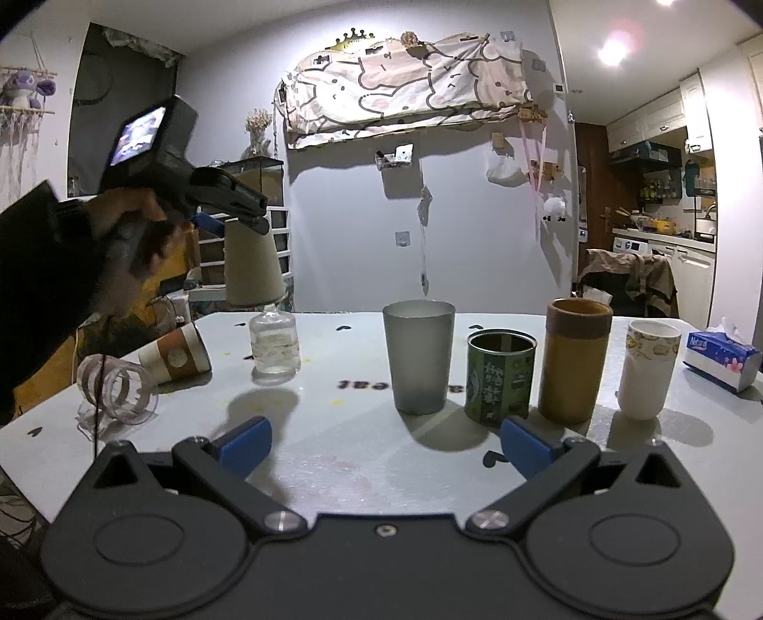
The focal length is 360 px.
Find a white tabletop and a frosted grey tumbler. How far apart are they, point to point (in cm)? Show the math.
White tabletop: pixel (334, 443), depth ~ 32.7 cm
Frosted grey tumbler: pixel (419, 355), depth ~ 34.9 cm
Gap across the image ~ 11.8 cm
Depth gap = 34.9 - 32.7 = 2.2 cm
Distance = sqrt(gap across the image**2 + depth gap**2) = sqrt(11.8**2 + 2.2**2) = 12.0 cm
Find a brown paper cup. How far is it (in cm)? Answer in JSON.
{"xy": [174, 355], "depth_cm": 43.6}
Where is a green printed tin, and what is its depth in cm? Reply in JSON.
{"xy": [500, 377], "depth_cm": 32.3}
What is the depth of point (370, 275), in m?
1.359
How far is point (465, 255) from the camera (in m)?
1.267
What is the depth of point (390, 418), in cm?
36.9
